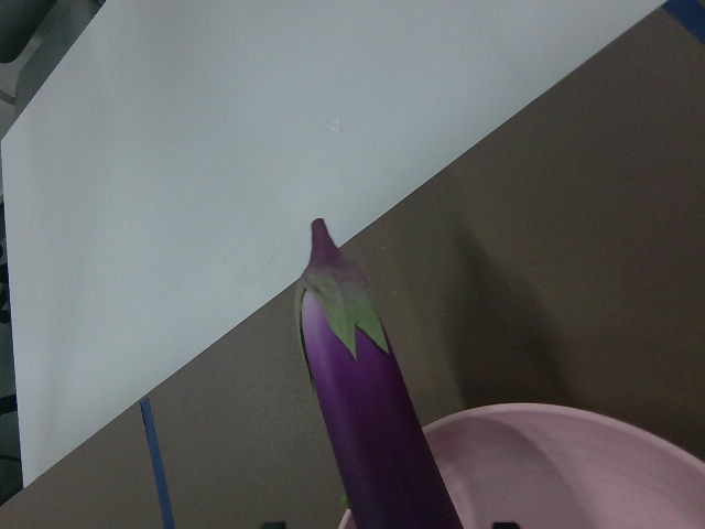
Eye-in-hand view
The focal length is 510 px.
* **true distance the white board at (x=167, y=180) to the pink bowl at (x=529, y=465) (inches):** 14.5
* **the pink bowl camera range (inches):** 8.3
